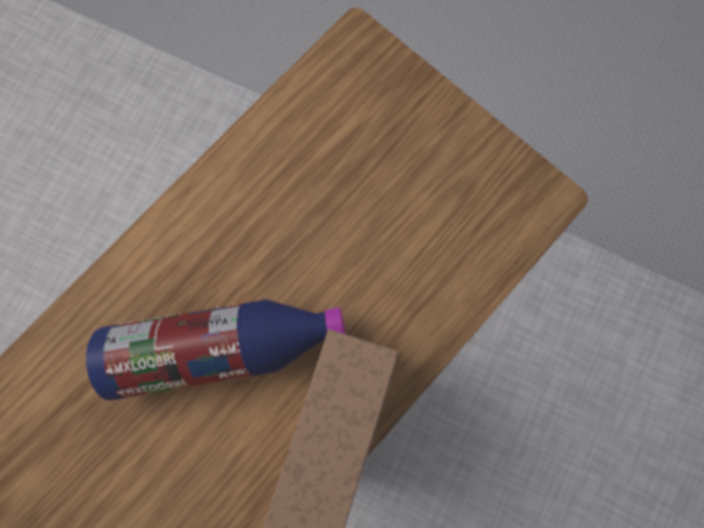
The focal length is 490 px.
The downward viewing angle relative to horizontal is 78 deg.
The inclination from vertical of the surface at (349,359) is 90 deg.
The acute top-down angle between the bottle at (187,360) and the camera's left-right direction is 9 deg.
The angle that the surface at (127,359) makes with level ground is 4 deg.
